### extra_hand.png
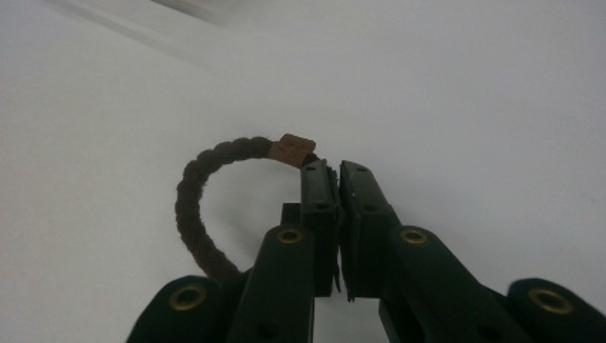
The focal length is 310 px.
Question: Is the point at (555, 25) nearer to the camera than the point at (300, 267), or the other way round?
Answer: The point at (300, 267)

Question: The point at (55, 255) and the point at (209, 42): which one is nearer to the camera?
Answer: The point at (55, 255)

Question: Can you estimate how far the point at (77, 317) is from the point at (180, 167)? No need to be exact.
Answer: ~3 in

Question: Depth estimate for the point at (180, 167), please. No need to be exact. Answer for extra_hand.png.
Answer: ~7 in

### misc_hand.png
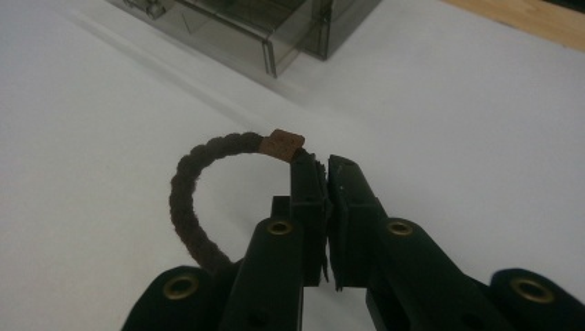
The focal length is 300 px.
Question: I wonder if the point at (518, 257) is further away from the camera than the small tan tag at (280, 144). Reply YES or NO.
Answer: YES

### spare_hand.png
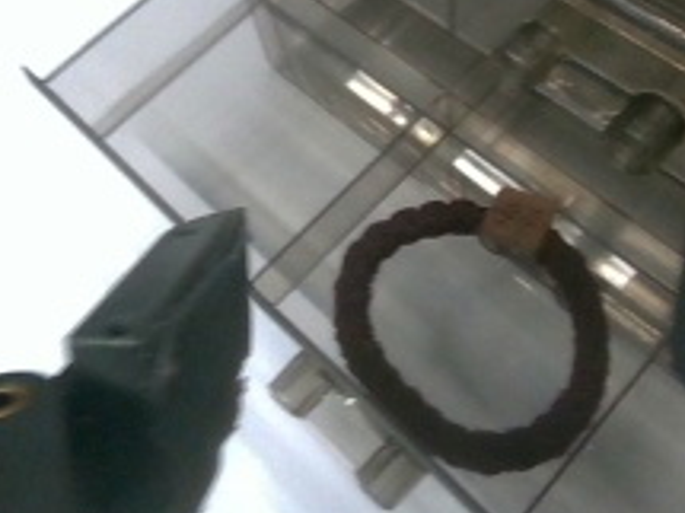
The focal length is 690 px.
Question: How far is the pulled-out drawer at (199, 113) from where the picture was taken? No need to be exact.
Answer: ~9 in

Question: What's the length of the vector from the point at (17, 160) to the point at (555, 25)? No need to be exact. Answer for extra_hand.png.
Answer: ~14 in

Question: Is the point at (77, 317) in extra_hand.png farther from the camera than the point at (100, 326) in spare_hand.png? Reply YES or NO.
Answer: YES

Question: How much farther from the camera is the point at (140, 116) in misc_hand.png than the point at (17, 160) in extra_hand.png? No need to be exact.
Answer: 2 in

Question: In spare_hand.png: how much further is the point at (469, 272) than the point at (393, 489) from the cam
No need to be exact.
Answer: ~3 in

